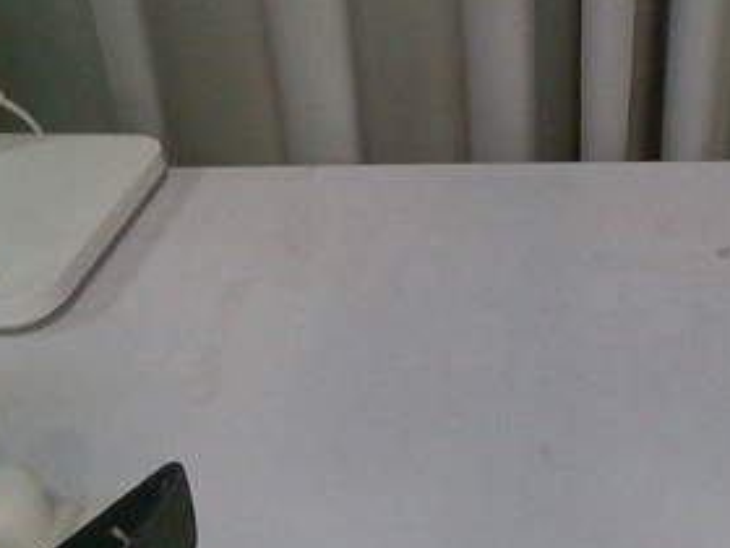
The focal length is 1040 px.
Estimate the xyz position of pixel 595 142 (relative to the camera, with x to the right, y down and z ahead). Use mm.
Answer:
(126, -72, 555)

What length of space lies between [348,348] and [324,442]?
0.182ft

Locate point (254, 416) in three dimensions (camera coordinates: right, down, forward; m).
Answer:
(-0.039, 0.051, 0.385)

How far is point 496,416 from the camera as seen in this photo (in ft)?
1.212

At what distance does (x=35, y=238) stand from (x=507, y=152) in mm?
251

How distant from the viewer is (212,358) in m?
0.417

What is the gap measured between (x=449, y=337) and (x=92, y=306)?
15.4 cm

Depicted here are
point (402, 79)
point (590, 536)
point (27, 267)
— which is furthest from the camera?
point (402, 79)

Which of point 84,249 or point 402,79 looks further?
point 402,79

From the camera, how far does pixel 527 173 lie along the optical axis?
0.525m

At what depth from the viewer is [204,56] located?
1.949ft

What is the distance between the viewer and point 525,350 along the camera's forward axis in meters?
0.400

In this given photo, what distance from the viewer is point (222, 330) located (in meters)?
0.434

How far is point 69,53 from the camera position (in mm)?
605

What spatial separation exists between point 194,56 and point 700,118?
280 millimetres

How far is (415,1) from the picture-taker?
559mm

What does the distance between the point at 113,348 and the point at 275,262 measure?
0.269 feet

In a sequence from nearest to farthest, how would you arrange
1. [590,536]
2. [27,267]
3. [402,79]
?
[590,536]
[27,267]
[402,79]

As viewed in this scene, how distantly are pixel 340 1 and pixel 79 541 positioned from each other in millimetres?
485

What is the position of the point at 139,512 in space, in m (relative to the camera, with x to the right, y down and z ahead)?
(-0.019, 0.021, 0.093)

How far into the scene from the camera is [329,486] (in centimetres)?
34.9

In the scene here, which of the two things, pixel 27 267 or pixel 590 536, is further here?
pixel 27 267
